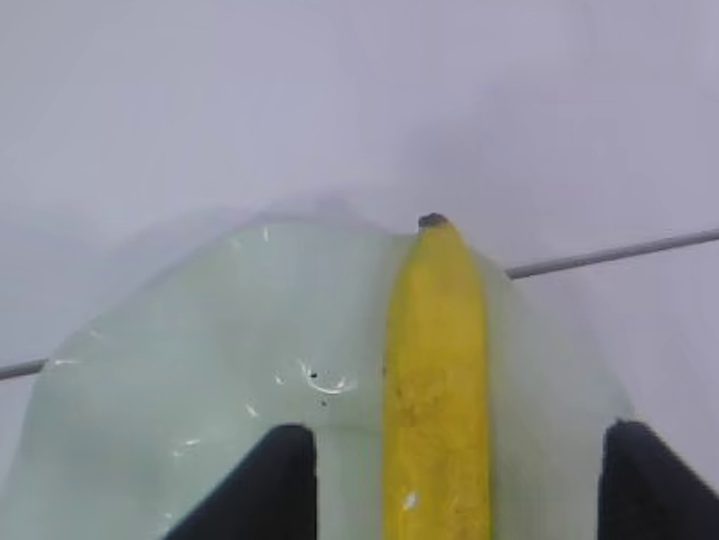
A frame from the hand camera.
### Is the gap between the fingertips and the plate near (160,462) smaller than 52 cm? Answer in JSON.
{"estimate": true}

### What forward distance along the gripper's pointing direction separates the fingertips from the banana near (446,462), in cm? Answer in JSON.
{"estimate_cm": 15.2}

